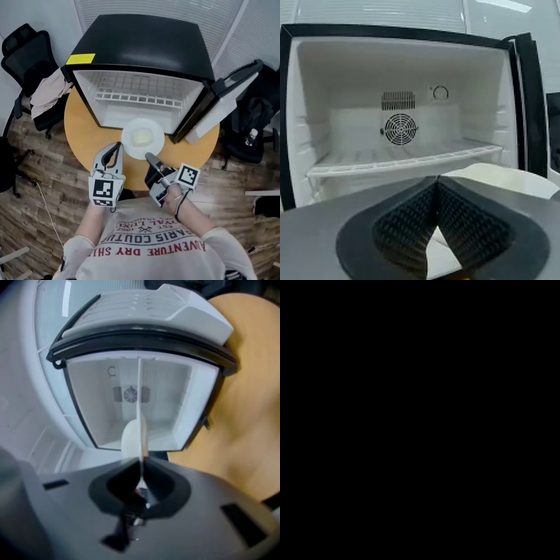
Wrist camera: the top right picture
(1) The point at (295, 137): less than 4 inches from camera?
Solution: No.
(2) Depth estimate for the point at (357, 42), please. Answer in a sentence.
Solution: The point at (357, 42) has a depth from the camera of 209 millimeters.
